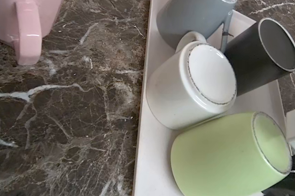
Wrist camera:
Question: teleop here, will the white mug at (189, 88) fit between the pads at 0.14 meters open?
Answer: Yes.

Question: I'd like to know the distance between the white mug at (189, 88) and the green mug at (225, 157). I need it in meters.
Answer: 0.071 meters.

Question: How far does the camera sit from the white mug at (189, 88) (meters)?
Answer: 0.245 meters.

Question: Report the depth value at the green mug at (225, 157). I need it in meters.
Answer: 0.232 meters.

